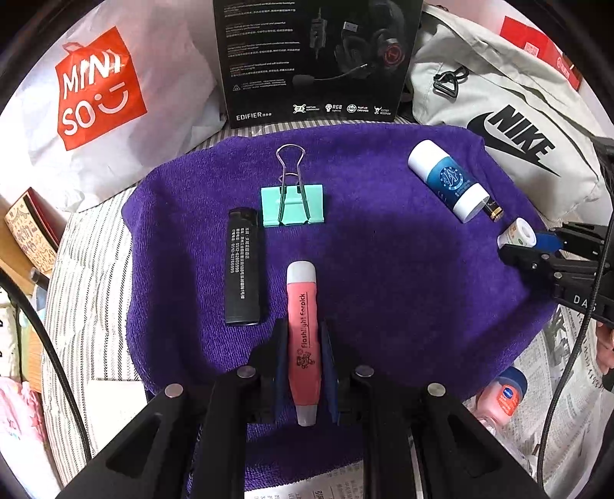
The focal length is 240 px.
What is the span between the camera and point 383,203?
172 mm

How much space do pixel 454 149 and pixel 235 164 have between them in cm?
22.7

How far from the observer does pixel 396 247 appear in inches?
6.05

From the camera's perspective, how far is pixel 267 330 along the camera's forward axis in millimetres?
127

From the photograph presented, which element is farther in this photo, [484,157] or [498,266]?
[484,157]

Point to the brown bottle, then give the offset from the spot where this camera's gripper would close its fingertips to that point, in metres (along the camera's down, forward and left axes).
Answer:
(492,209), offset (-0.090, 0.037, -0.182)

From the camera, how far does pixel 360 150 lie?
0.186 m

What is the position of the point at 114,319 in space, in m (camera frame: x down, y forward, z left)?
(0.039, 0.130, 0.140)

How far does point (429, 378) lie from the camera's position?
11.3 centimetres

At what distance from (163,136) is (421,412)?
0.852ft

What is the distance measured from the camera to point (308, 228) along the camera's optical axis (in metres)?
0.159

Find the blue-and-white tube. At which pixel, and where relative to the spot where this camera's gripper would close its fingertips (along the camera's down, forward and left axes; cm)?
(447, 180), offset (-10.4, 2.5, -11.7)

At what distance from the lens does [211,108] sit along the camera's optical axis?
0.646 ft

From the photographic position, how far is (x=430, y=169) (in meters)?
0.165

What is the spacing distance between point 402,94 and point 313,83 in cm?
11.5

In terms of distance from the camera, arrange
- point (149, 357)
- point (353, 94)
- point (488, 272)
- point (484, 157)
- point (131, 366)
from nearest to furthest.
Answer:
point (149, 357) < point (131, 366) < point (488, 272) < point (484, 157) < point (353, 94)

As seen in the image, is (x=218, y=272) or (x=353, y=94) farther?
(x=353, y=94)

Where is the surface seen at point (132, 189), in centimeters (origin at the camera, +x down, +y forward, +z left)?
(-8.1, 18.9, 17.9)
